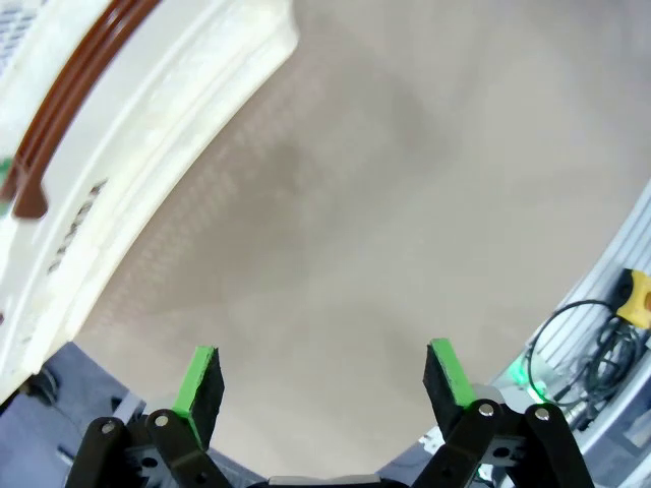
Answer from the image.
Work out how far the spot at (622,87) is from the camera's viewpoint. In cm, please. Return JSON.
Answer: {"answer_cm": 27.7}
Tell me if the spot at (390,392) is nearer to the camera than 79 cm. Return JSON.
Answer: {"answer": true}
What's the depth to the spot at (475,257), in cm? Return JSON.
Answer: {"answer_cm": 32.5}
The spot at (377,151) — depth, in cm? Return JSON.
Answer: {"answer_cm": 29.8}
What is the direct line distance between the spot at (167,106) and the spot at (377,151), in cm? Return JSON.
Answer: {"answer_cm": 17.7}
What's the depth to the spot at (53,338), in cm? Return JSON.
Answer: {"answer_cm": 26.5}
